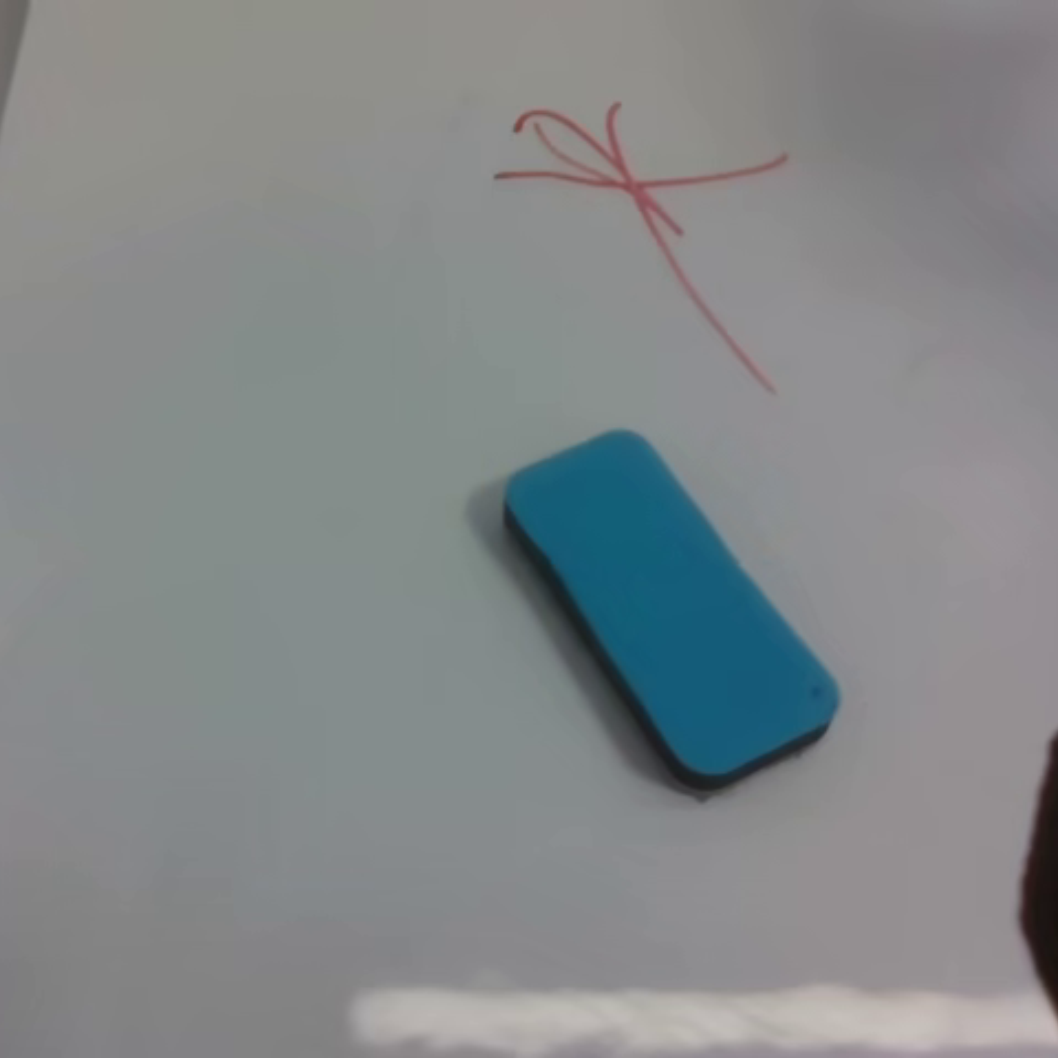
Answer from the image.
What would you say the width of the eraser is? -> 4.7 centimetres
I'd like the distance from the camera to the eraser. -> 37.0 centimetres
What is the length of the eraser at its widest or tallest, whichever is longer? -> 10.4 centimetres
